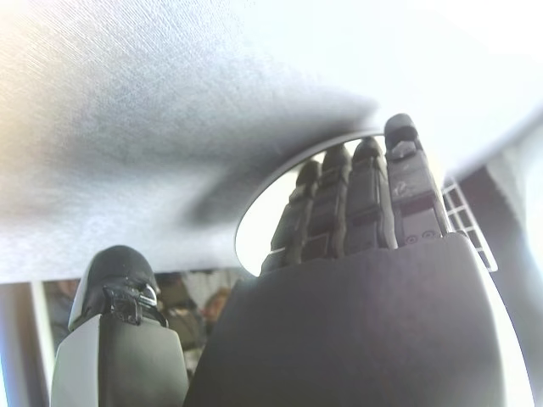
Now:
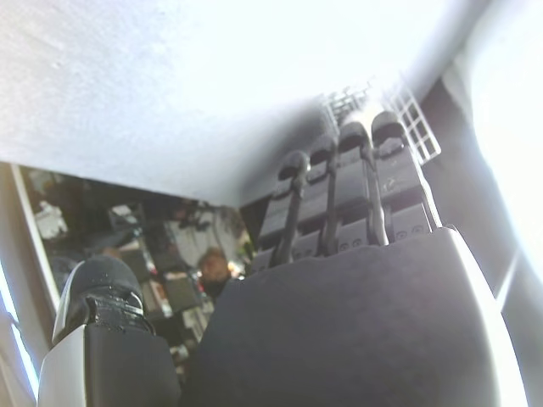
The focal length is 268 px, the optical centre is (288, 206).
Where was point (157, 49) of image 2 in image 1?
[169, 190]
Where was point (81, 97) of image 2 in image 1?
[73, 233]
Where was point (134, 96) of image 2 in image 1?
[139, 223]
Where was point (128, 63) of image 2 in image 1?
[131, 204]
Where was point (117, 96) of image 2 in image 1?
[118, 226]
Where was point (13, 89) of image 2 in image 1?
out of view
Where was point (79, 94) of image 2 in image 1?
[70, 232]
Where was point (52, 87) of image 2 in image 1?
[34, 232]
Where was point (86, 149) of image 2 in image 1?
[82, 261]
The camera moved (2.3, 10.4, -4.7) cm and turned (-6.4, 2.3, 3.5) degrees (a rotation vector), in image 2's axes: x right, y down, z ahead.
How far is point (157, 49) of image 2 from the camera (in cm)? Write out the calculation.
Same point in image 1: (169, 190)
Lens distortion: too large to triangulate
Depth by eye: about 20.9 cm
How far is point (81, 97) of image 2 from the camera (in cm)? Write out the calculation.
Same point in image 1: (73, 233)
Lens distortion: too large to triangulate
Depth by eye: about 22.3 cm
